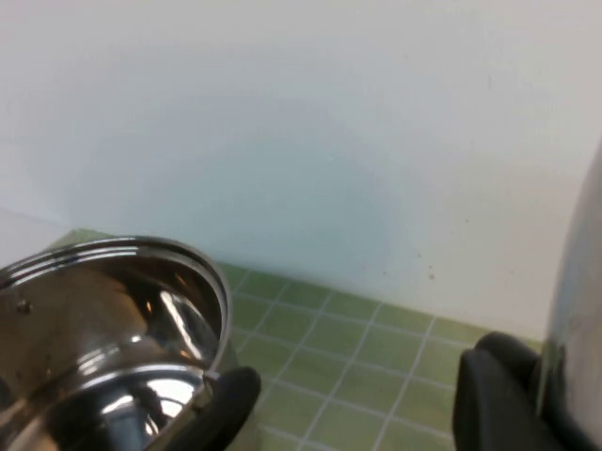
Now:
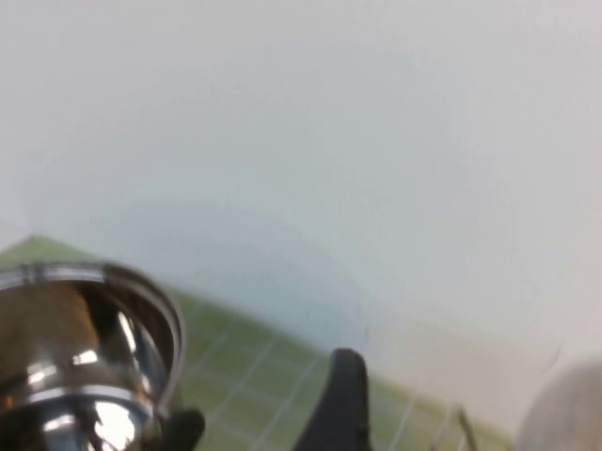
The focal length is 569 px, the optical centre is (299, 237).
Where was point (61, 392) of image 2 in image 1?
[113, 375]
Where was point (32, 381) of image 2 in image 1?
[82, 370]
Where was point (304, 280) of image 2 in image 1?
[352, 227]
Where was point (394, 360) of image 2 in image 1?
[464, 299]
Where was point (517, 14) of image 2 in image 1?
out of view
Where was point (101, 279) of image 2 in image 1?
[133, 253]
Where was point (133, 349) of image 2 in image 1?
[180, 324]
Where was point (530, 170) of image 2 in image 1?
out of view
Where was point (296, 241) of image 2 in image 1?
[337, 184]
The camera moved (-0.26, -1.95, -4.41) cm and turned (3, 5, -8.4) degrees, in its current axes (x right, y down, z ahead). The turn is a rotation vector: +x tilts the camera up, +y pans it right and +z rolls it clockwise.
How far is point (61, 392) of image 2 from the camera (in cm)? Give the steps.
In image 1: (113, 375)
Lens distortion: small
Corrected for the turn = (113, 375) rotated by (-3, -5, 8.4) degrees = (32, 378)
Shift in x = 32 - 61 = -29 px
Pixels from centre = 32 - 299 = -267 px
Depth = (focal length * move right - pixels from centre * move ahead) / shift = (569 * (-0.26) - (-267) * (-4.41)) / (-29) = (-147.94 - 1177.47) / (-29) = -1325.41 / (-29) = 45.7 cm
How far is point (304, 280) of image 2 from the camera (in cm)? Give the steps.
In image 1: (352, 227)
Lens distortion: small
Corrected for the turn = (352, 227) rotated by (-3, -5, 8.4) degrees = (301, 261)
Shift in y = 261 - 280 = -19 px
Pixels from centre = 261 - 237 = 24 px
Depth = (focal length * move down - pixels from centre * move ahead) / shift = (569 * (-1.95) - 24 * (-4.41)) / (-19) = (-1109.55 - (-105.84)) / (-19) = -1003.71 / (-19) = 52.8 cm
